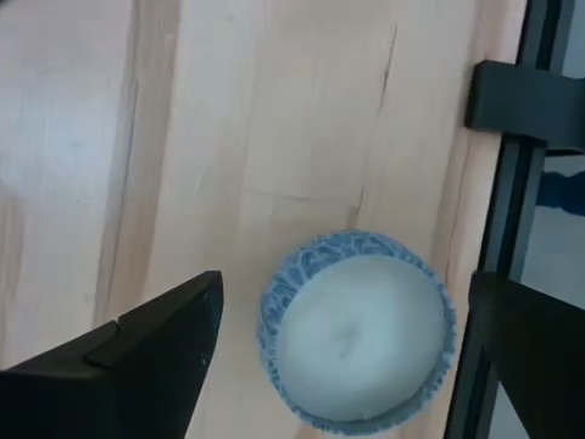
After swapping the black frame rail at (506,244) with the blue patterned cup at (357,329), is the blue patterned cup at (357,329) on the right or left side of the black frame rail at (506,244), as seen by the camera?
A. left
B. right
B
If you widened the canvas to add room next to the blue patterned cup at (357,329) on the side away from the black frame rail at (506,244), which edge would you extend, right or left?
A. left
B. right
A
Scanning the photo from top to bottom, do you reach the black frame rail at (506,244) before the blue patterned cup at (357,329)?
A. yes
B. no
A
